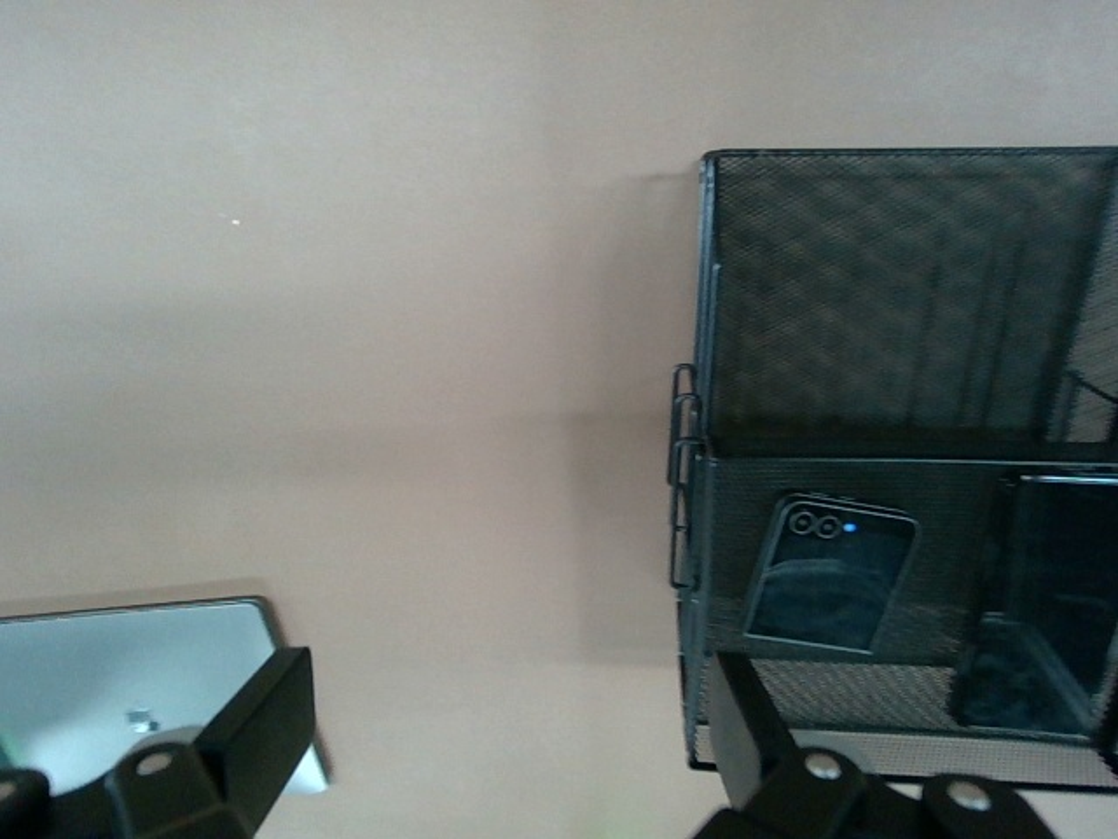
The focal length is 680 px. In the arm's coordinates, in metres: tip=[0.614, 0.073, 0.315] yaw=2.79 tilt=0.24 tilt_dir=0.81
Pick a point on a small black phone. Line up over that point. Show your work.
Small black phone: pixel (835, 551)
Where the gripper would land: (586, 358)
Offset right in the picture ≈ 0.136 m
Offset up in the picture ≈ -0.067 m
Picture right, in the arm's axes = (cos(yaw), sin(yaw)) = (cos(2.79), sin(2.79)) = (-0.939, 0.344)
Picture up, in the arm's axes = (-sin(yaw), cos(yaw)) = (-0.344, -0.939)
Move = offset right × picture right + offset up × picture up = 0.136 × (-0.939, 0.344) + (-0.067) × (-0.344, -0.939) = (-0.105, 0.110) m
Target = tip + move = (0.614, 0.073) + (-0.105, 0.110) = (0.509, 0.183) m
Length of the move = √((-0.105)² + 0.110²) = 0.152 m
Already lined up (within 0.02 m)? 0.152 ≥ 0.02, so no
